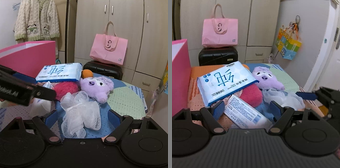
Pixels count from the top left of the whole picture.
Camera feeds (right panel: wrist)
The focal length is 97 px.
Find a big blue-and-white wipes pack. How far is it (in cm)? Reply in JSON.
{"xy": [225, 81], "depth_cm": 20.2}
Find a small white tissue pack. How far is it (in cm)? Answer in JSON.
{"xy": [246, 112], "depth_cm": 15.9}
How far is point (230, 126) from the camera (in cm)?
16.6
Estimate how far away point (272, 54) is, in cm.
113.4
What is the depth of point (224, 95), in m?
0.183
